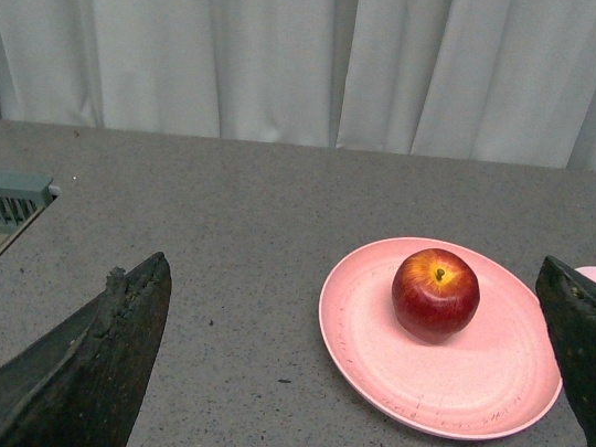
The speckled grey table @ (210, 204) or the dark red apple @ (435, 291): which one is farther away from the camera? speckled grey table
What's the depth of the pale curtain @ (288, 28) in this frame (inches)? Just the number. 25.5
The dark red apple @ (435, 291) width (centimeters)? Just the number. 7.8
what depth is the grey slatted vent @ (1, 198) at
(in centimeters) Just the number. 60.6
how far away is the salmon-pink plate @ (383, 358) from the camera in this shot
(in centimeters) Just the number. 40.5
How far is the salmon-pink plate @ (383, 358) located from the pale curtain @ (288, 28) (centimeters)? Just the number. 47.3
